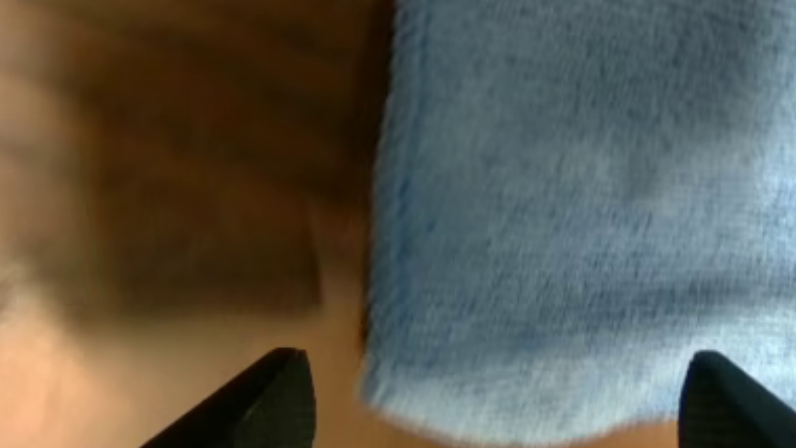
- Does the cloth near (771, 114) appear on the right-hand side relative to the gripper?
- Yes
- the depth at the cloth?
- Roughly 0.130 meters
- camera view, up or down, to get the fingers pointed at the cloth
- Up
